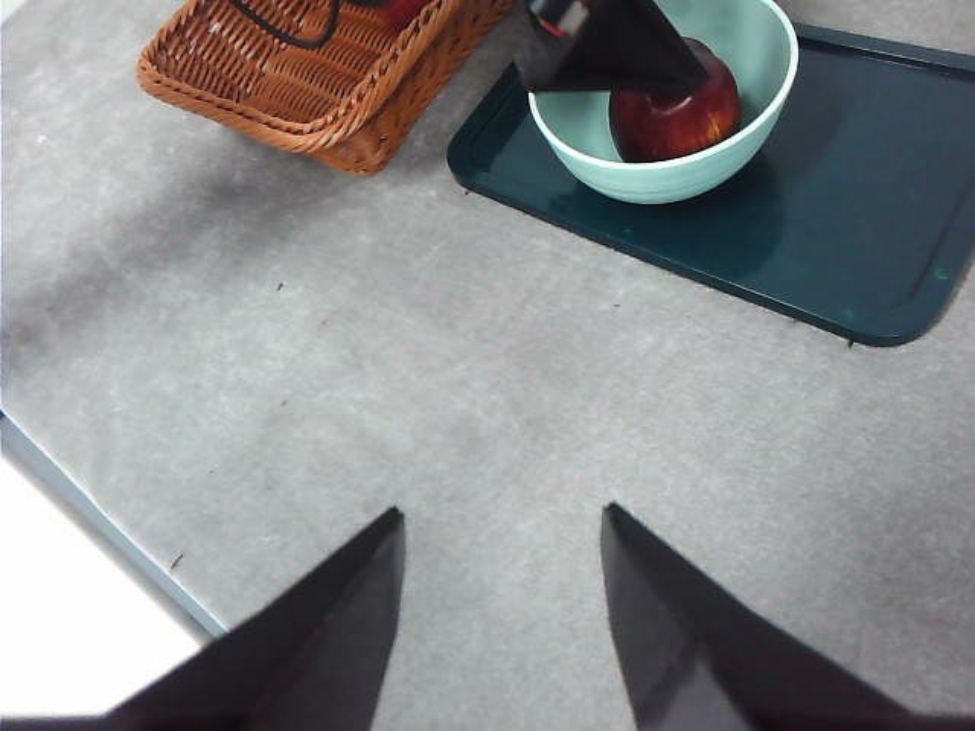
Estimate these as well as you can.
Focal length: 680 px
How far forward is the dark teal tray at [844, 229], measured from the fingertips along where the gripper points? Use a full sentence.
The approach depth from the fingertips to the dark teal tray at [844, 229] is about 8.4 in.

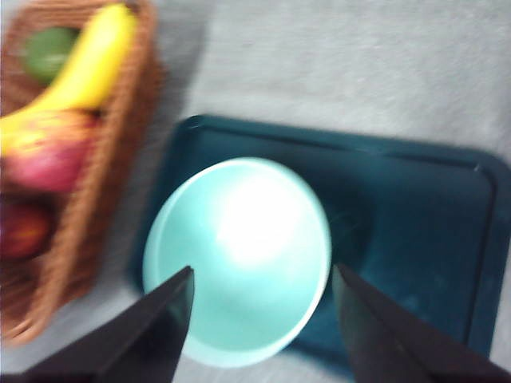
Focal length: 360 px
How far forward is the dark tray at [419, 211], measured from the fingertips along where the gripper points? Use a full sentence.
The approach depth from the fingertips to the dark tray at [419, 211] is about 4.6 in.

